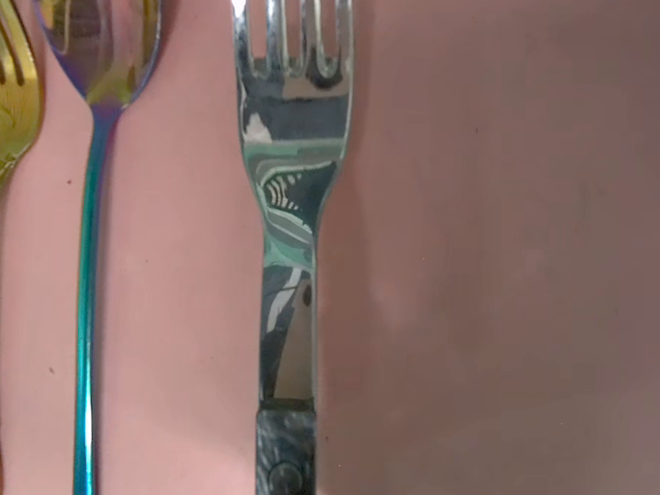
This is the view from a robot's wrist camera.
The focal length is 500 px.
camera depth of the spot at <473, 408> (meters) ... 0.105
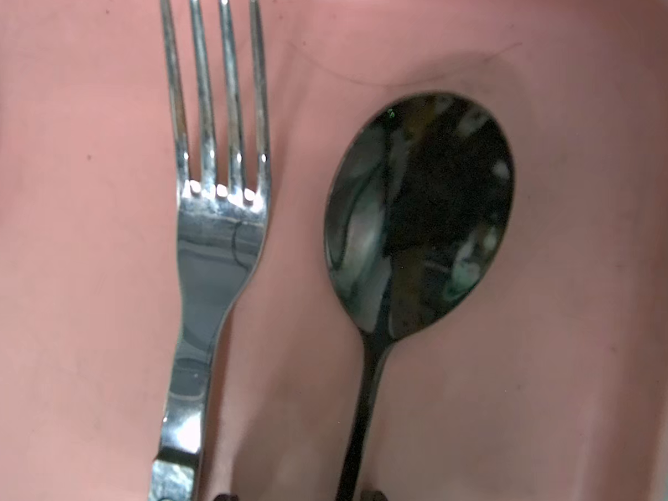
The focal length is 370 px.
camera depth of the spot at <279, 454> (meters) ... 0.102
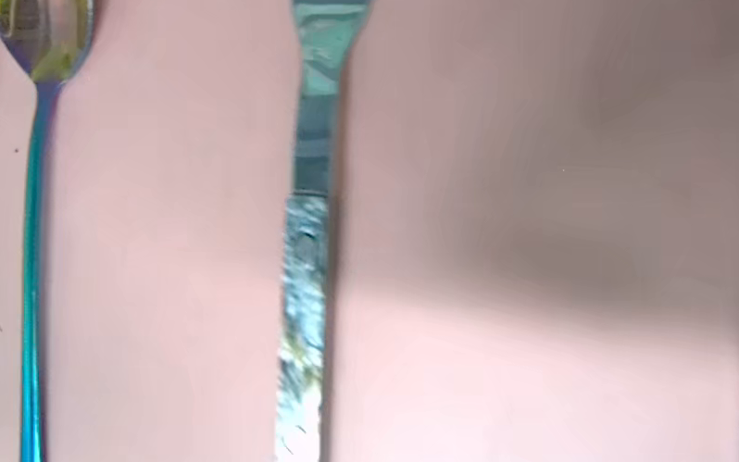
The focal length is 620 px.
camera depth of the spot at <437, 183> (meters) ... 0.157
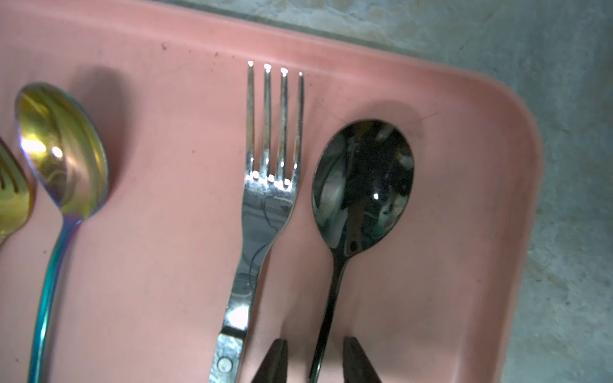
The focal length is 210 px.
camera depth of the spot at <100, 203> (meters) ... 0.094
